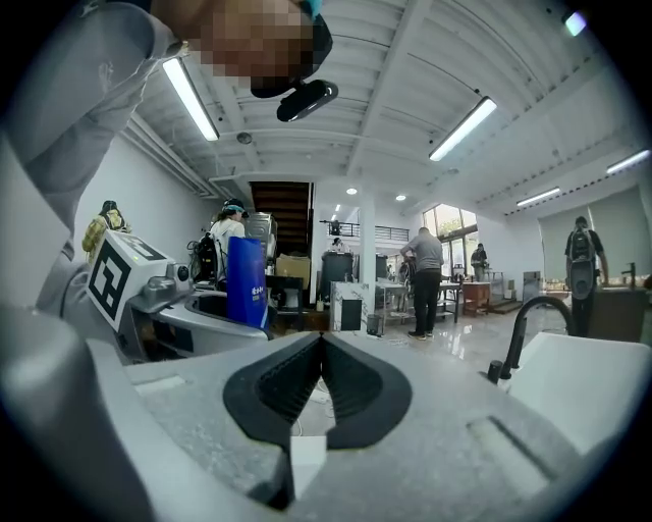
Distance of the spot at column 327, row 268 from the lens? Answer: Approx. 2.74 m.
I'm trying to figure out if the spot at column 445, row 326 or the spot at column 451, row 318 is closer to the camera. Which? Answer: The spot at column 445, row 326.
Estimate depth: the spot at column 451, row 198. Answer: Approx. 2.88 m.
Order the spot at column 229, row 163 and the spot at column 300, row 293 by distance to the camera: which is closest? Answer: The spot at column 300, row 293.
What's the distance from my viewpoint to the spot at column 307, row 147? Answer: Approx. 2.18 m.
